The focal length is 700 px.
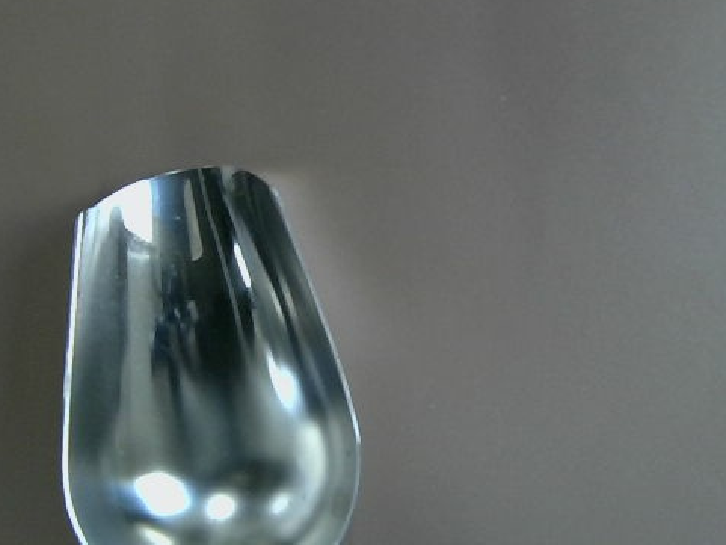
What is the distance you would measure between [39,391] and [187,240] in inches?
3.49

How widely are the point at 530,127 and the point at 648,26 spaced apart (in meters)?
0.056

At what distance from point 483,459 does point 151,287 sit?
0.144 m

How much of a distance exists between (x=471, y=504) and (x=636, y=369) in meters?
0.083

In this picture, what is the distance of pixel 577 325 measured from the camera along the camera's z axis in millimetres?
266

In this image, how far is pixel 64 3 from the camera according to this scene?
262 mm

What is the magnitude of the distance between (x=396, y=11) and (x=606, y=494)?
202 mm

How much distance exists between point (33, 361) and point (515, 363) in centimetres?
18.9

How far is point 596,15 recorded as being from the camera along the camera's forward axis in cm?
25.1

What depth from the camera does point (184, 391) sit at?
269 mm

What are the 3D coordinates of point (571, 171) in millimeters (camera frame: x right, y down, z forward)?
(78, -38, 258)

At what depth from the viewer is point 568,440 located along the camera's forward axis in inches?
10.67

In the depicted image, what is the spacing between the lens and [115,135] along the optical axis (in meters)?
0.267

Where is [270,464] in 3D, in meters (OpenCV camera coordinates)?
(-0.035, 0.074, 0.271)

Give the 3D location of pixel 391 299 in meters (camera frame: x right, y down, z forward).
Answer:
(0.011, 0.010, 0.268)

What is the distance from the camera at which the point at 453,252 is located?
0.265 meters

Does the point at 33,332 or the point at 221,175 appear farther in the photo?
the point at 33,332

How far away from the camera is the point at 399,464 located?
0.276 m

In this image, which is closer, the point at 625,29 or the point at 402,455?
the point at 625,29

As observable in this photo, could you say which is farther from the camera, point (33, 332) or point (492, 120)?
point (33, 332)

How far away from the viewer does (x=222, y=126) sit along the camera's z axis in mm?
264
